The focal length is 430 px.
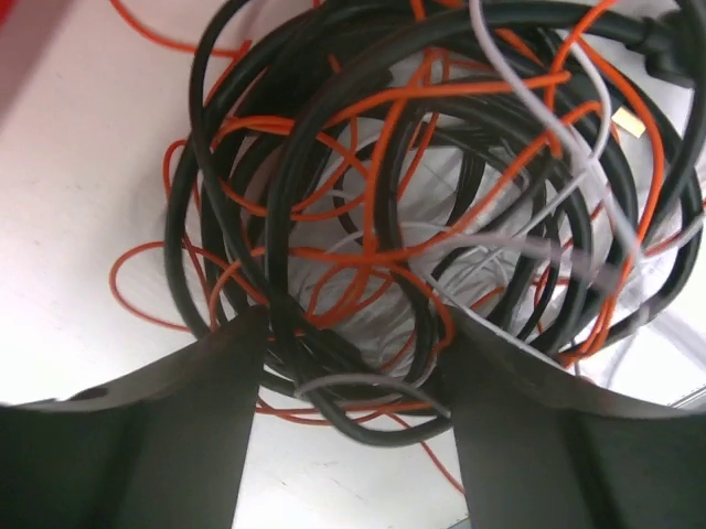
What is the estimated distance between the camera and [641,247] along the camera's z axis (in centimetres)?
13.3

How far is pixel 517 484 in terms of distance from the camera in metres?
0.077

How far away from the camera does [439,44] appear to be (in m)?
0.109

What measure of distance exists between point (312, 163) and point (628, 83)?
0.091 metres

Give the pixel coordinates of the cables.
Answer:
(419, 219)

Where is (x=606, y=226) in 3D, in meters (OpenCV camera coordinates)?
(0.083, -0.014, 0.141)

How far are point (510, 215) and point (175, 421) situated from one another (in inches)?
4.16

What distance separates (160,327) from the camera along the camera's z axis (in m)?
0.179

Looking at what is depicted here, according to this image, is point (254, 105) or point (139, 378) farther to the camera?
point (254, 105)

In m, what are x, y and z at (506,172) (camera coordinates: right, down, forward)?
(0.044, -0.028, 0.124)

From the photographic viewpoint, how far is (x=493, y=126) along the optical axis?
0.384 ft

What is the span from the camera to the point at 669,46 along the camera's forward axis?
0.376ft

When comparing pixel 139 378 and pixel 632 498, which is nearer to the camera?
pixel 632 498

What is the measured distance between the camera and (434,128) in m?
0.126

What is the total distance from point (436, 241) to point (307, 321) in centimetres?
5.0

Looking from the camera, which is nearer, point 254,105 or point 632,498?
point 632,498

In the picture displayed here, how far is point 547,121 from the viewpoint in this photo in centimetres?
11.3

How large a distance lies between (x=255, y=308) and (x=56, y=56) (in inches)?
3.91
